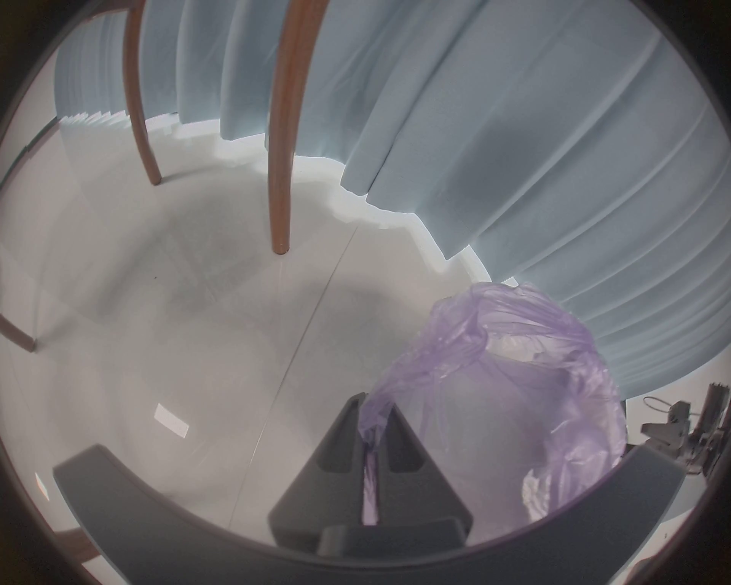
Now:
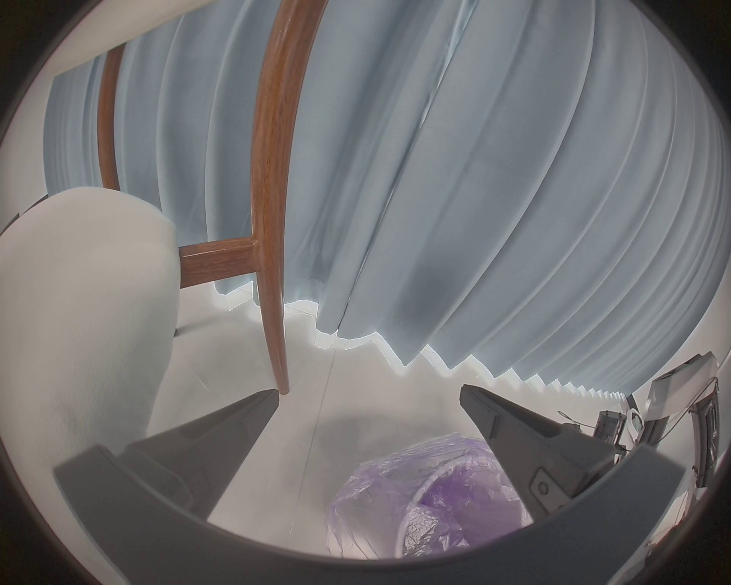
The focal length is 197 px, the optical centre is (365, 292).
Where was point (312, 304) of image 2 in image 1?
[337, 165]
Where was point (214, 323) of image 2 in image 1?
[209, 171]
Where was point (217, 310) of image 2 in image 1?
[218, 160]
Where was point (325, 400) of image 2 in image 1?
[337, 273]
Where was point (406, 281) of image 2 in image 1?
[472, 141]
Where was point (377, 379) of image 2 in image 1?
[409, 268]
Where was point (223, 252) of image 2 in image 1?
moved
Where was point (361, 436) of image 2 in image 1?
[380, 332]
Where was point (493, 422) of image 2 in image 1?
on the gripper
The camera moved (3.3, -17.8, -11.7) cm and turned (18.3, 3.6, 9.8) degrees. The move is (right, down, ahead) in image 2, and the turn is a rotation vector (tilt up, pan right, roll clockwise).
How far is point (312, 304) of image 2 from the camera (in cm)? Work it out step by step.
Match in image 1: (337, 165)
Lens distortion: too large to triangulate
Depth by eye ≈ 62.1 cm
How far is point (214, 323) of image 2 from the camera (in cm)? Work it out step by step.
Match in image 1: (209, 171)
Lens distortion: too large to triangulate
Depth by eye ≈ 46.5 cm
